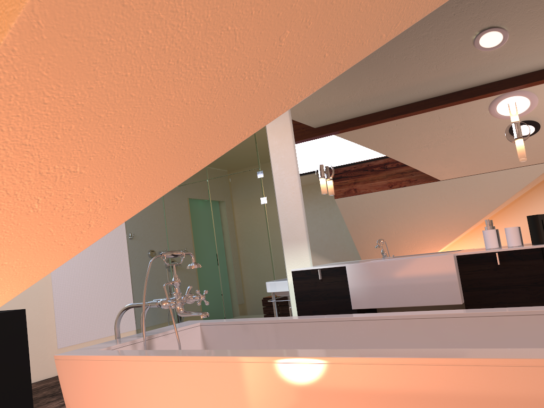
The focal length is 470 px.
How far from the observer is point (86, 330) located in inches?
204

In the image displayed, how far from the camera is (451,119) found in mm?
2966

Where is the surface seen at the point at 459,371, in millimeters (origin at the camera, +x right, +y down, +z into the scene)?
(437, 345, 1096)

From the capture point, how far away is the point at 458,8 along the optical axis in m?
3.00

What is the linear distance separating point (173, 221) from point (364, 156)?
289cm

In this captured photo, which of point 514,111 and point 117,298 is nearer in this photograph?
point 514,111

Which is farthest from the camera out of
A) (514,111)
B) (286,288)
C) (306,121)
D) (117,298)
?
(117,298)

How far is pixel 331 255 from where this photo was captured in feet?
11.0

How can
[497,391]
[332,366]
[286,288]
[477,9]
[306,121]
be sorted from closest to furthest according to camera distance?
[497,391] < [332,366] < [477,9] < [306,121] < [286,288]

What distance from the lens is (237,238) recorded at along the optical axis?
5023mm

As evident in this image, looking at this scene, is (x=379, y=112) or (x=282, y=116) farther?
(x=282, y=116)

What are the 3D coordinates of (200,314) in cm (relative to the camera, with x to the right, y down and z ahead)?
(-30, 38, 197)

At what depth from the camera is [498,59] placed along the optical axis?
9.36 ft

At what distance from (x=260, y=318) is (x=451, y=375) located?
1261 millimetres

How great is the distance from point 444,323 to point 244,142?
3597 millimetres

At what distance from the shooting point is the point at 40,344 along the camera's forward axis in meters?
4.71

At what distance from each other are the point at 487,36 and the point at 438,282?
1570mm

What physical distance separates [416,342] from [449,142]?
62.9 inches

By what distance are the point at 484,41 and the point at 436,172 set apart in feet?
2.77

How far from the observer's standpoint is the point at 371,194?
10.5 feet

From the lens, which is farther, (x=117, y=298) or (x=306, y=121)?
(x=117, y=298)

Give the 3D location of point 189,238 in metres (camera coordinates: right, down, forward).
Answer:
(-0.93, 0.18, 5.35)

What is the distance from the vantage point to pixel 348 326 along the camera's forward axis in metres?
1.97
